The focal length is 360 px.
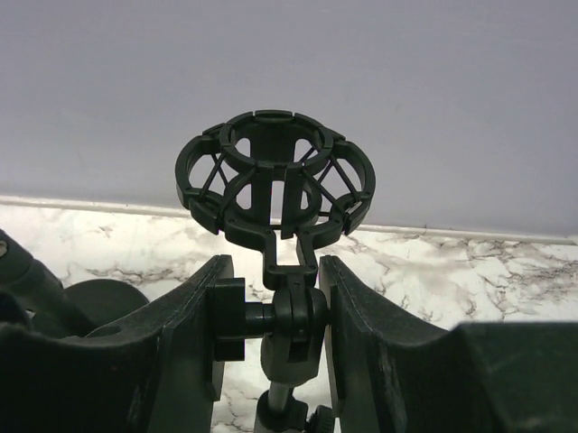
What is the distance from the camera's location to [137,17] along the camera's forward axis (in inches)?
9.34

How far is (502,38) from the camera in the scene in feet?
0.834

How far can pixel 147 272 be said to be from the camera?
0.360 metres

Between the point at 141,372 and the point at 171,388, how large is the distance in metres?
0.017

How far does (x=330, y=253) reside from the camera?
40.7 cm

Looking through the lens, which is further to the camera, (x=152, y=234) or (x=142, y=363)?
(x=152, y=234)

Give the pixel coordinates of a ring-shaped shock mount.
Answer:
(275, 176)

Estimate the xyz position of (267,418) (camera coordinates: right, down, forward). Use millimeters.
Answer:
(-10, 89, 156)

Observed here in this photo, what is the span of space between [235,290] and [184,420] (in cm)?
4.0

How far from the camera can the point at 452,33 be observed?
251mm

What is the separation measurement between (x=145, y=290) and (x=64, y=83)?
0.643ft

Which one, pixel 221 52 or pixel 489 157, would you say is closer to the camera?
pixel 221 52

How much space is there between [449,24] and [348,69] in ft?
0.247

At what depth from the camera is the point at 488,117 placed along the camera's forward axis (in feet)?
1.036

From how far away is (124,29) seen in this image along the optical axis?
24.4cm

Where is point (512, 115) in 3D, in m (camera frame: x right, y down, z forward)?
(0.197, -0.092, 0.313)

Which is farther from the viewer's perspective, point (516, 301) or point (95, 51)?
point (516, 301)

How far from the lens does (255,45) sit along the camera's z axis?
256mm
